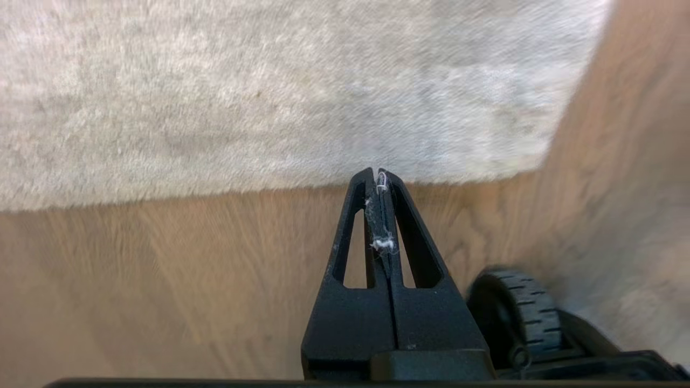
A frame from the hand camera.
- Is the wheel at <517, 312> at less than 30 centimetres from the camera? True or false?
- False
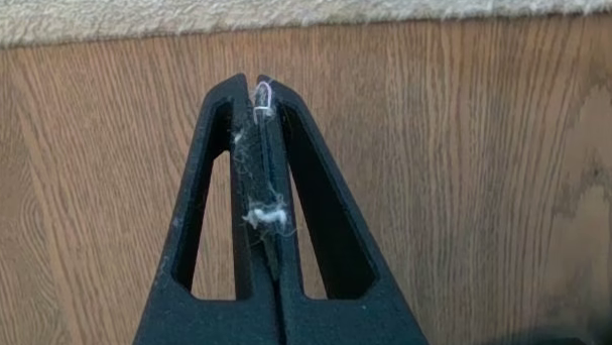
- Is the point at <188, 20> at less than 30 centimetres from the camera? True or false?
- False
